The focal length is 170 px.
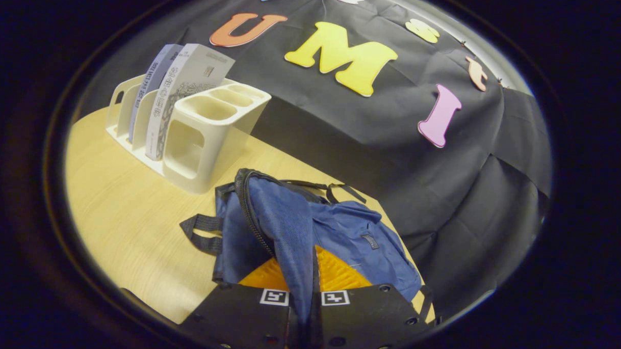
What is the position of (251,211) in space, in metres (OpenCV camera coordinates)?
(-0.043, 0.030, 0.116)

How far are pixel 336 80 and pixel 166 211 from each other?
627 millimetres

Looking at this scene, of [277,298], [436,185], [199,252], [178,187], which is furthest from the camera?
[436,185]

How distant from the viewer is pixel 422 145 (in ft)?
1.796

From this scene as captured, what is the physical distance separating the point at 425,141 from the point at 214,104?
691mm

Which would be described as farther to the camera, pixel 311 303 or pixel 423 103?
pixel 423 103

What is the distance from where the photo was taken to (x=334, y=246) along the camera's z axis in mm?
233

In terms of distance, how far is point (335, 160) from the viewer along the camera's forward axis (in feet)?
2.039

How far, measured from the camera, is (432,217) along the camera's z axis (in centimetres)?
63.1

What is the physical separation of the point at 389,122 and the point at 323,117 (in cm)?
24.1

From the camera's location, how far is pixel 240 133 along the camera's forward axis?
288 mm

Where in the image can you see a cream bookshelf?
(205, 136)

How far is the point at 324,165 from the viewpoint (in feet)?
2.092

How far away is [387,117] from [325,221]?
0.481 metres

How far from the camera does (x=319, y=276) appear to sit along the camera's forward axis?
0.289ft

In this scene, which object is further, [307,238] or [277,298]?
[307,238]

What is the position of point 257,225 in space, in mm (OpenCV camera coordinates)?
(-38, 42, 111)

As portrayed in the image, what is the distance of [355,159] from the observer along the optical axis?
0.613 m

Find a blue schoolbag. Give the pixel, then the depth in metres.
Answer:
[295, 228], 0.121 metres
